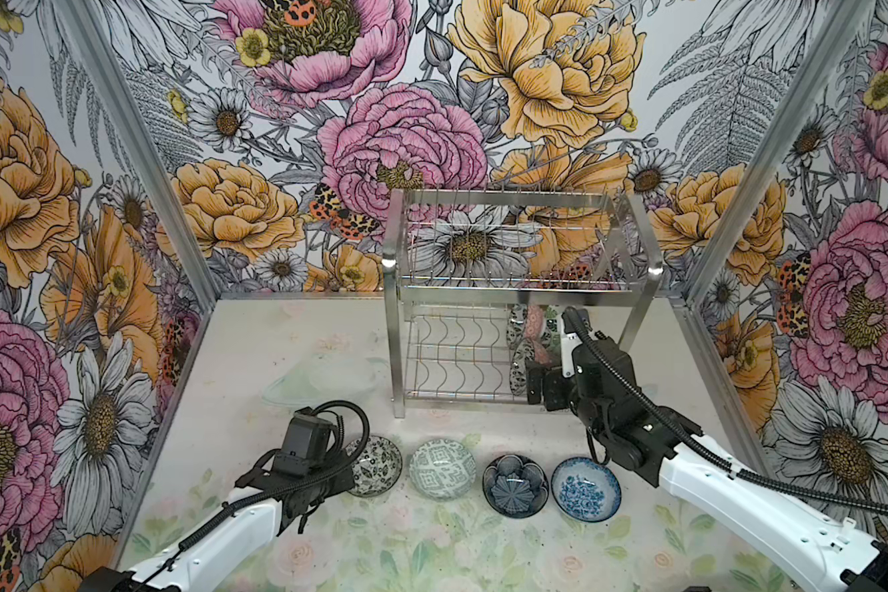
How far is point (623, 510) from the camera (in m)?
0.854
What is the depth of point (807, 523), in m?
0.460
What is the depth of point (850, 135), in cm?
81.6
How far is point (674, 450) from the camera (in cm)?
54.6
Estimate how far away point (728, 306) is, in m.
1.156
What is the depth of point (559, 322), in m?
0.715
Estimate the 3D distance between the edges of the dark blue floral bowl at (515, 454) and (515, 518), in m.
0.111
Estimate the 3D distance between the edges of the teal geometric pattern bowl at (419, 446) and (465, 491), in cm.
11.4
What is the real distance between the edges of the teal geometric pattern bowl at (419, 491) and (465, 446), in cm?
11.4
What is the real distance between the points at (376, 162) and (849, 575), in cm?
91.9
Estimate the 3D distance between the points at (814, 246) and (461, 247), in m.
0.671
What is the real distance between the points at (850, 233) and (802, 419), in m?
0.334
